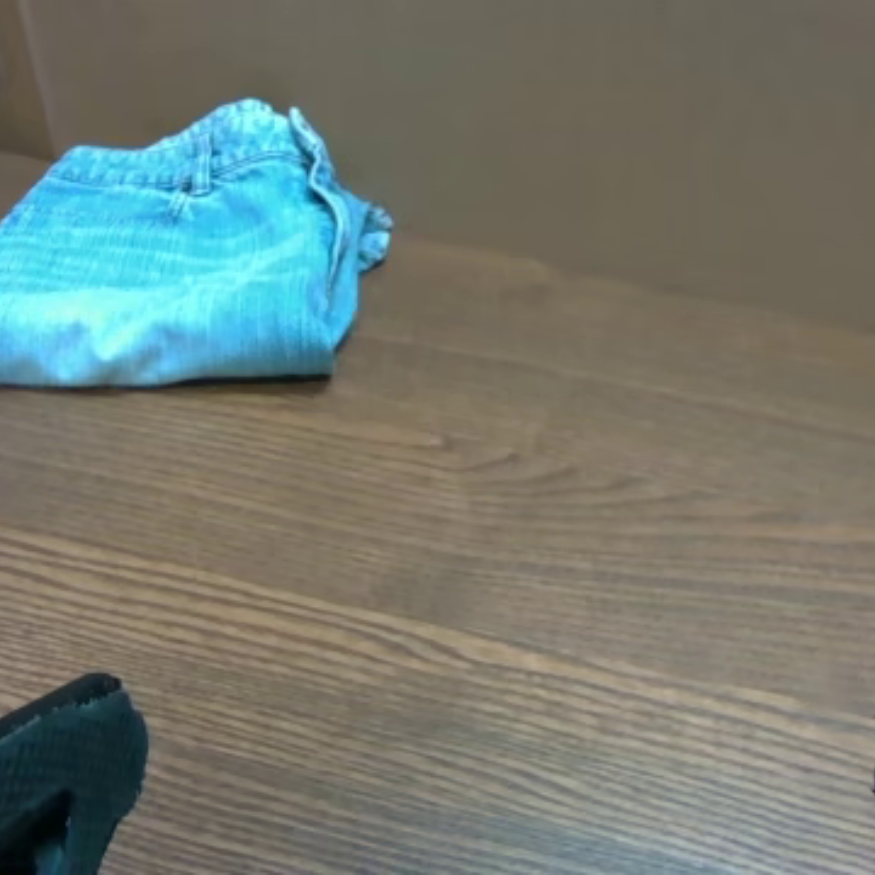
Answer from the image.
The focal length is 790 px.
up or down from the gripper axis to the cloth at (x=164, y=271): down
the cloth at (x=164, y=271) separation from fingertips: 42.7 centimetres
